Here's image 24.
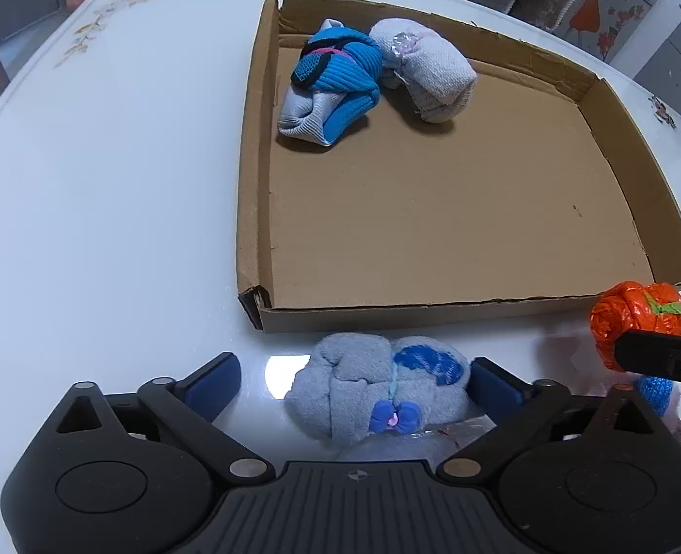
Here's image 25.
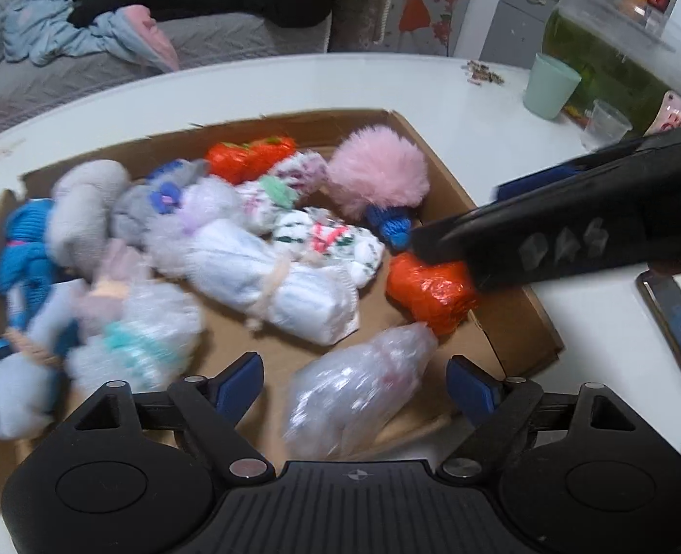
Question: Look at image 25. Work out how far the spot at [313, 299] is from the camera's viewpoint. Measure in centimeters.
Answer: 16.3

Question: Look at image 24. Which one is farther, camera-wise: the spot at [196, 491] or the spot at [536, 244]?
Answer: spot at [536, 244]

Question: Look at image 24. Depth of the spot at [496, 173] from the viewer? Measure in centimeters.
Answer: 21.8

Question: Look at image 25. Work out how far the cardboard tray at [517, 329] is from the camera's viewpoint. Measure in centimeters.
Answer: 17.7

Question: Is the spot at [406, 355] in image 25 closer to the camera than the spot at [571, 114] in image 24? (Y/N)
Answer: Y

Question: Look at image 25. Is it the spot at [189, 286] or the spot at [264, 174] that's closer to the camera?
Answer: spot at [189, 286]

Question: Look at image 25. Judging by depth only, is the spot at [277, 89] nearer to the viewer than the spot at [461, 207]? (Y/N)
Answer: N

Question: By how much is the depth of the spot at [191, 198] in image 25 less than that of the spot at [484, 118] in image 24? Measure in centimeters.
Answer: 5.0

